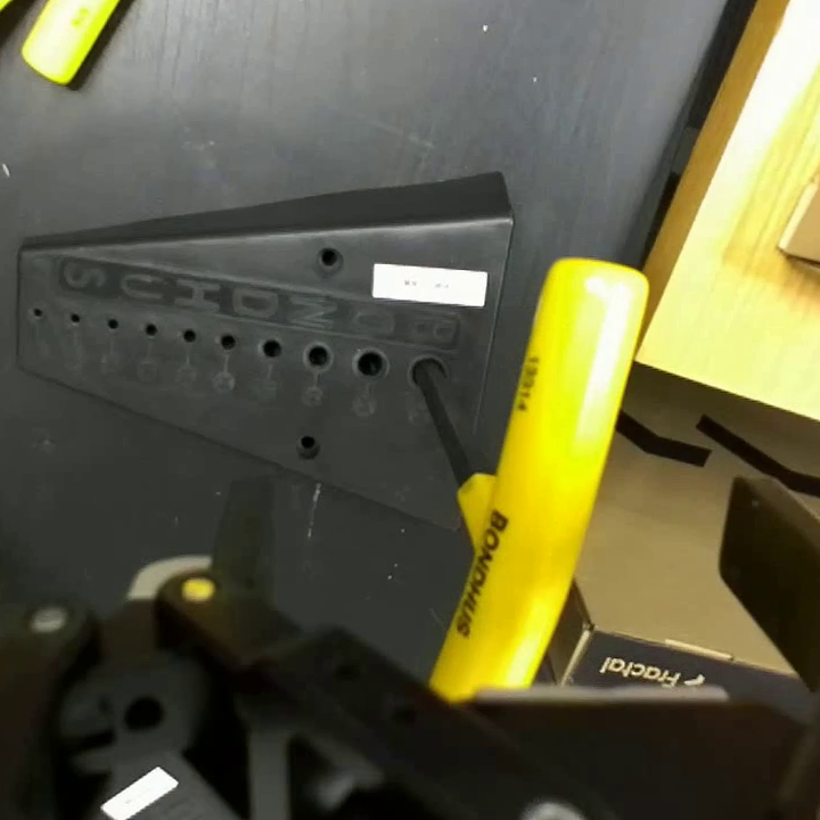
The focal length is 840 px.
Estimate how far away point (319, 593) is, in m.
0.408
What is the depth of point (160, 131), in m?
0.340
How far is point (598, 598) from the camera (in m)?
0.555
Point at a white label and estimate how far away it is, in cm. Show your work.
Position in the image: (441, 286)
Endpoints: (373, 280), (485, 289)
Size in the image = √((485 - 373)² + (289 - 280)²) = 112 px
Actual size ≈ 4.3 cm
Distance = focal length × actual size / size in the image = 840 × 4.3 / 112 = 32.2 cm
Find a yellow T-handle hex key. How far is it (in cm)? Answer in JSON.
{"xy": [527, 505], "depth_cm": 16.0}
